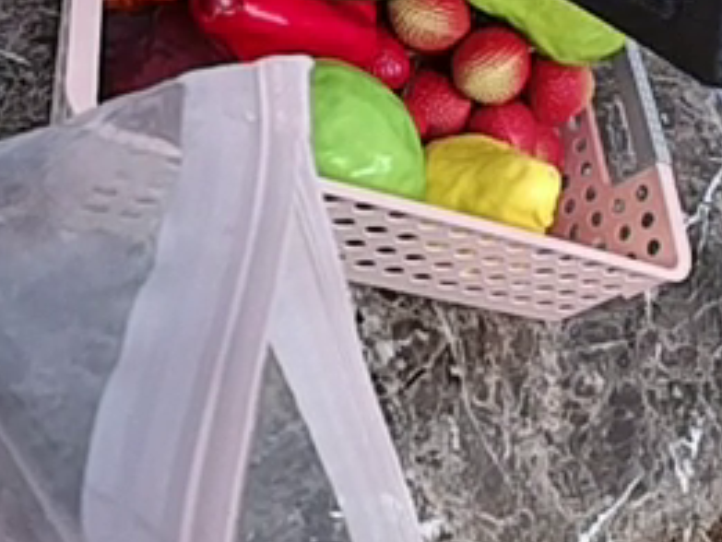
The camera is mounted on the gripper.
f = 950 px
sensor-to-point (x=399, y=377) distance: 41.8 cm
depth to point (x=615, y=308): 52.1 cm
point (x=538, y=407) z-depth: 45.8 cm
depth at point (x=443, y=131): 44.1 cm
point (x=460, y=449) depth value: 42.1 cm
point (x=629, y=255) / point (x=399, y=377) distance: 13.1 cm
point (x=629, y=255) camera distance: 45.3 cm
